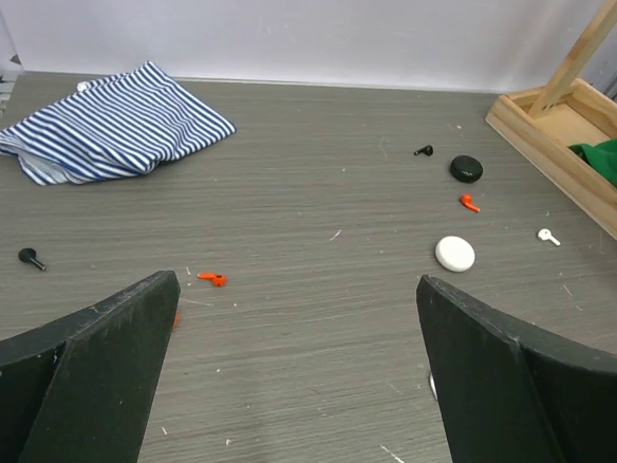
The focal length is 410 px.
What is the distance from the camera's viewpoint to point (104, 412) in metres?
0.092

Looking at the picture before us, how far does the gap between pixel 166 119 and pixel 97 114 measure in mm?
89

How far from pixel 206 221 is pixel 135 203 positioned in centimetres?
9.0

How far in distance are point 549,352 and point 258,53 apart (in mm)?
705

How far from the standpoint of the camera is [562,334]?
1.625ft

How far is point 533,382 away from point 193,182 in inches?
20.03

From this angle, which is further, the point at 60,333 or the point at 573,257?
the point at 573,257

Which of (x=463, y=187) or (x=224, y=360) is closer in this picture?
(x=224, y=360)

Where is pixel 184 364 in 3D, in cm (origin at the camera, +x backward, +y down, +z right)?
(-39.5, 12.8, -12.0)

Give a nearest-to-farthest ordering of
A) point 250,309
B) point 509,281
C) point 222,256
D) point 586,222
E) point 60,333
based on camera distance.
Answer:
point 60,333 → point 250,309 → point 222,256 → point 509,281 → point 586,222

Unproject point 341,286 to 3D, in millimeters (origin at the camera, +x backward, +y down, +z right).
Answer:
(-481, 64, 38)

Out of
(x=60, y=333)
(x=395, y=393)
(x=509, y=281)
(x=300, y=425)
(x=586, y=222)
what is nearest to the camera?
(x=60, y=333)

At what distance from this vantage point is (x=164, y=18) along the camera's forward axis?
0.620 m

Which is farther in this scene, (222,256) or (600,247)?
(600,247)

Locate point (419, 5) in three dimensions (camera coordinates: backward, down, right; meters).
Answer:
(-0.684, -0.374, 0.184)

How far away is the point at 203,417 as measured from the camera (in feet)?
1.213

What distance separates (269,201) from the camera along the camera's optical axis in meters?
0.541

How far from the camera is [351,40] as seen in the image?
706 millimetres

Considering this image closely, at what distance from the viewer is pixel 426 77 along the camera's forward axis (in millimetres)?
795

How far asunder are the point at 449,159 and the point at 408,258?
227 mm

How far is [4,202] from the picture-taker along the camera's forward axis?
46.9 centimetres

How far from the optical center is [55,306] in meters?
0.406

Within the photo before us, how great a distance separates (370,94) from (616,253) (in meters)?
0.456
